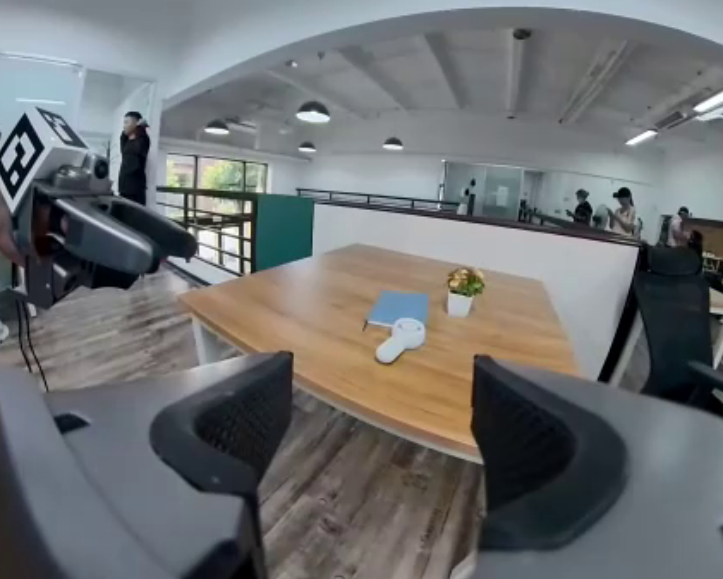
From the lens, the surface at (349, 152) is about 5.62 metres away.
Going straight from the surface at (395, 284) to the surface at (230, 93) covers 5.95 metres.
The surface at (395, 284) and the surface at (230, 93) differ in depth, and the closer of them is the surface at (395, 284).
